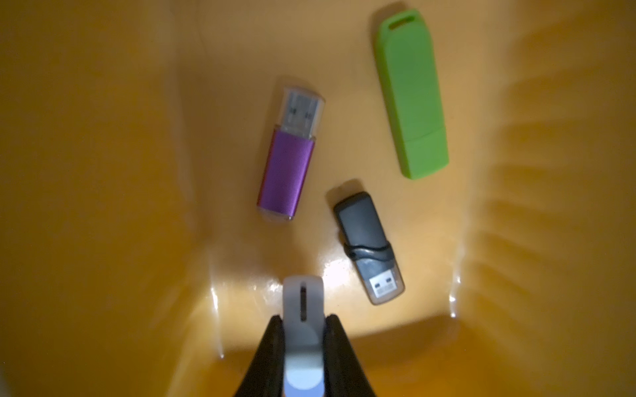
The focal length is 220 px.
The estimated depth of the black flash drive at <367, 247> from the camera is 0.108 m.
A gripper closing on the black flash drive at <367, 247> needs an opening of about 0.020 m.
